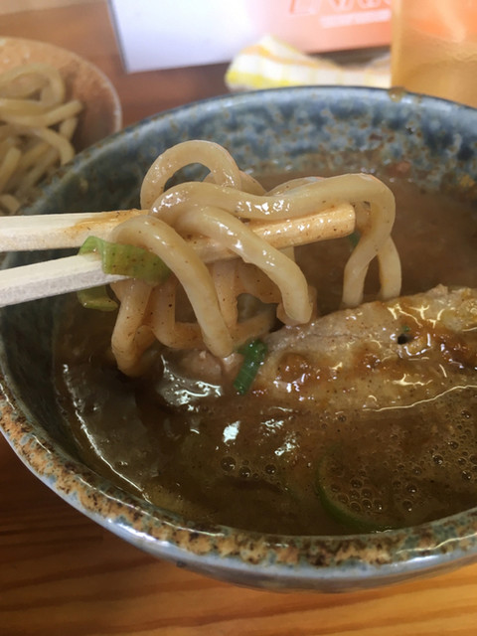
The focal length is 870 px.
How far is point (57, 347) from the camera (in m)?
0.269
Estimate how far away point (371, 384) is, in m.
0.252
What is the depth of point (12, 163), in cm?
37.7
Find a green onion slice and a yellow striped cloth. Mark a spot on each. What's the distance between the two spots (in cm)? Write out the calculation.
Green onion slice: at (120, 266), depth ≈ 21.8 cm
Yellow striped cloth: at (298, 69), depth ≈ 38.0 cm
Offset across the image ≈ 11.1 cm
Depth offset = 38.0 - 21.8 = 16.2 cm
Total distance = √(offset across the image² + depth offset²) = √(11.1² + 16.2²) = 19.6 cm
